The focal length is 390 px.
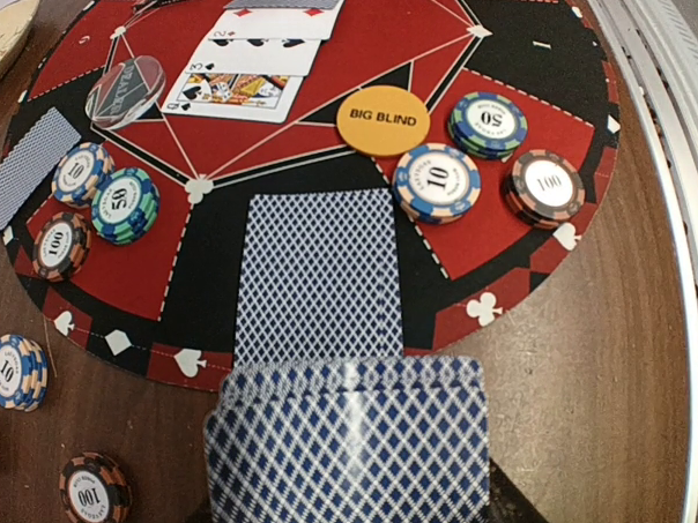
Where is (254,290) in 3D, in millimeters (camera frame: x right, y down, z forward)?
(-41, 12, 166)

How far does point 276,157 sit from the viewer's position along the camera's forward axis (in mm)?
193

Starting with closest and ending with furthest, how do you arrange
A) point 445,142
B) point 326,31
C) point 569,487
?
1. point 569,487
2. point 445,142
3. point 326,31

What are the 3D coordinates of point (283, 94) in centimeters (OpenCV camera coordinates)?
(-3.8, -9.6, 20.7)

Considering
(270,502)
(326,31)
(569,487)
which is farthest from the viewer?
(326,31)

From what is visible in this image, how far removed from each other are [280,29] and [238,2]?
0.056m

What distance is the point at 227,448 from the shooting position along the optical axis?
0.063 meters

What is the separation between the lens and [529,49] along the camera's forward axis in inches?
8.49

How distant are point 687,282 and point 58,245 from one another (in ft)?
1.145

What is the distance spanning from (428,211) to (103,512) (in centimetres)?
20.6

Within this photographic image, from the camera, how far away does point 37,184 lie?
0.657 ft

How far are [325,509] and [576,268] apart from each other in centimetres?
16.1

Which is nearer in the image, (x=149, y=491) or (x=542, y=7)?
(x=149, y=491)

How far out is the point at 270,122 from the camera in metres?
0.202

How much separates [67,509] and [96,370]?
76 mm

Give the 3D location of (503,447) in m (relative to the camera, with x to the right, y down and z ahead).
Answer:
(0.065, 0.078, 0.142)

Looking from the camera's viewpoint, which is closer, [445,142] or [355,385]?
[355,385]

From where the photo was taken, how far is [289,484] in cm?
6.2

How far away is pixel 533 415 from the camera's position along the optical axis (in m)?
0.146

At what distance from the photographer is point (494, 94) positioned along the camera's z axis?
20.2cm

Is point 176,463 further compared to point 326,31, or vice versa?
point 326,31

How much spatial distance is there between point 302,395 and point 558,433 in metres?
0.135

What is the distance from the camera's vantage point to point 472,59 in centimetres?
21.2
